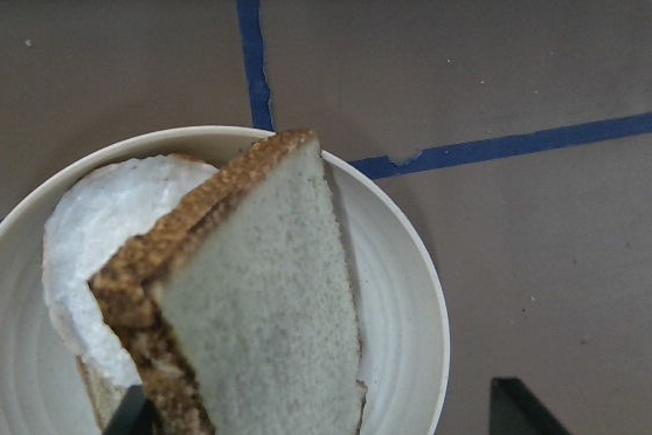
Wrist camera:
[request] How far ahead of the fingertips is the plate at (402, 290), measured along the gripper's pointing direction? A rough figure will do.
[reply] approximately 8 centimeters
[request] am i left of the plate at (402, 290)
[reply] yes
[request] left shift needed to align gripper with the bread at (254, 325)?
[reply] yes
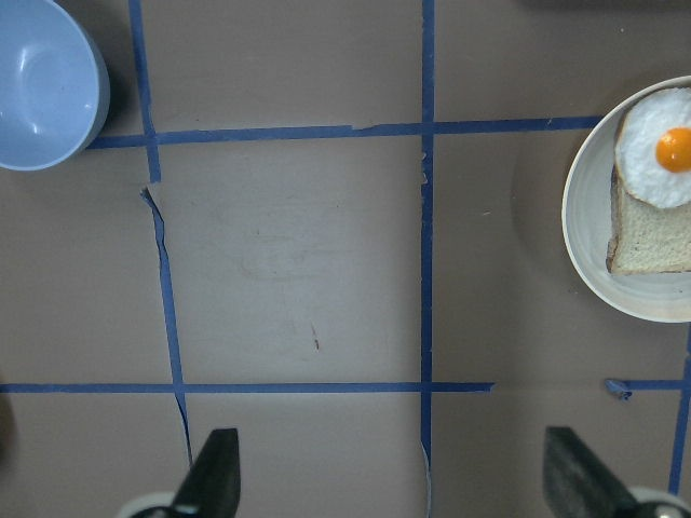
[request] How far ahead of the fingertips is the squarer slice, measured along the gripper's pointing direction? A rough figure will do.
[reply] approximately 26 centimeters
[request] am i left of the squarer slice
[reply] yes
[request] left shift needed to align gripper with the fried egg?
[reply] no
